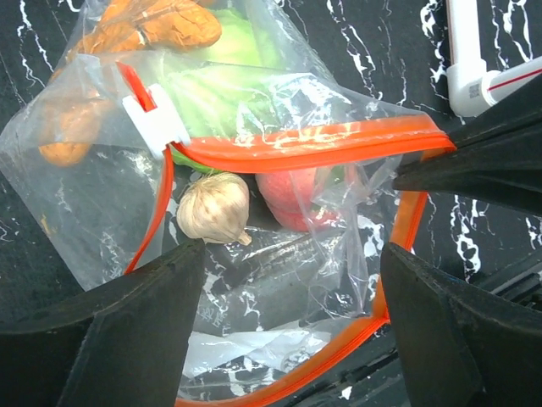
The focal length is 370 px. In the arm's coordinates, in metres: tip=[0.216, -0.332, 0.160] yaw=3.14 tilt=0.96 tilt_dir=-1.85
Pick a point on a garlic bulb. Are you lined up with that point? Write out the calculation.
Garlic bulb: at (212, 214)
Where the gripper would land, going straight down: (243, 239)
Offset right in the picture ≈ -0.021 m
Offset up in the picture ≈ 0.016 m
Picture right, in the arm's axes = (cos(yaw), sin(yaw)) = (cos(3.14), sin(3.14)) = (-1.000, 0.002)
Picture up, in the arm's axes = (-sin(yaw), cos(yaw)) = (-0.002, -1.000)
Move = offset right * picture right + offset up * picture up = -0.021 * (-1.000, 0.002) + 0.016 * (-0.002, -1.000) = (0.021, -0.016) m
Target = tip + move = (0.216, -0.332) + (0.021, -0.016) = (0.237, -0.348) m
Distance to move = sqrt(0.021^2 + (-0.016)^2) = 0.026 m
Lined up (within 0.02 m)? 0.026 >= 0.02, so no
